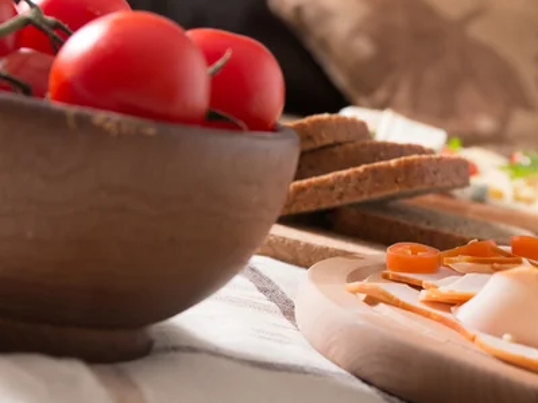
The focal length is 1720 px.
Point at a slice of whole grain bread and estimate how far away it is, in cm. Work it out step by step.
Position in the image: (415, 227)
Edge pixels: (329, 219), (529, 235)
Apparent span = √((529 − 329)² + (235 − 219)²) = 201 px
True span ≈ 10.5 cm
Distance = focal length × true span / apparent span = 1720 × 10.5 / 201 = 89.9 cm
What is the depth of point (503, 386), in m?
0.566
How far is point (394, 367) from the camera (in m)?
0.589
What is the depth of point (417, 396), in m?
0.583
